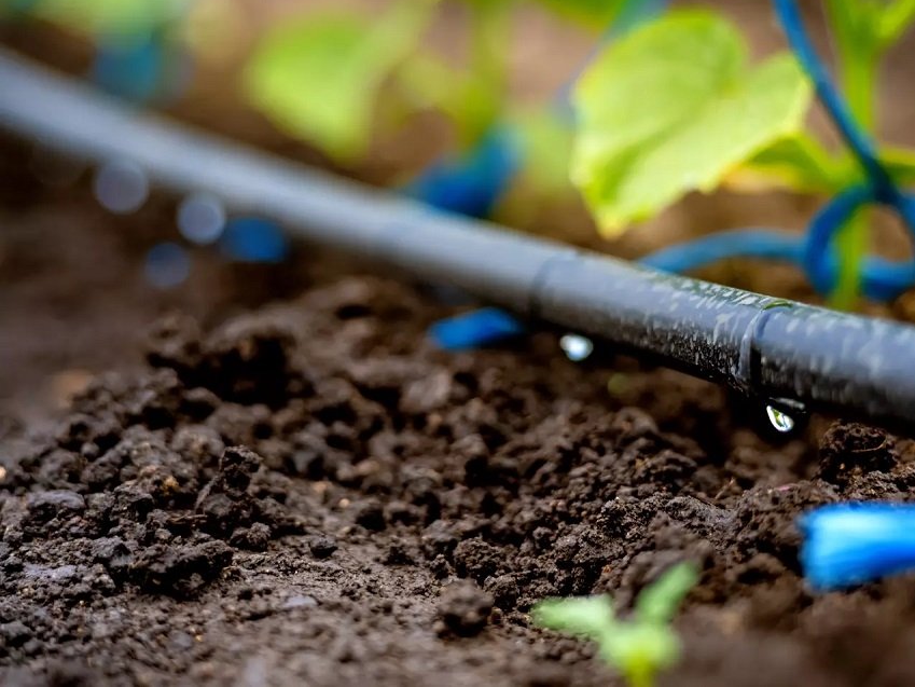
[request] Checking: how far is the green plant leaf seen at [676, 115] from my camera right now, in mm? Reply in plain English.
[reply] In camera coordinates, the green plant leaf seen at [676, 115] has a depth of 342 mm.
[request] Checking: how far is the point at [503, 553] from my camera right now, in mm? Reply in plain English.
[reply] In camera coordinates, the point at [503, 553] has a depth of 295 mm.
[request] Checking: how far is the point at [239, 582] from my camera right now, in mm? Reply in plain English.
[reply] In camera coordinates, the point at [239, 582] has a depth of 284 mm.
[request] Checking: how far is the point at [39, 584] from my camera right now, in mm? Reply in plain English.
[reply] In camera coordinates, the point at [39, 584] has a depth of 281 mm.
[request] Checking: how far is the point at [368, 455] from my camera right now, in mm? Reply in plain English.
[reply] In camera coordinates, the point at [368, 455] has a depth of 335 mm.
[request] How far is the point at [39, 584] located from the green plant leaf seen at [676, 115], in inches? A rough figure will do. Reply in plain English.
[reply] The distance from the point at [39, 584] to the green plant leaf seen at [676, 115] is 7 in.
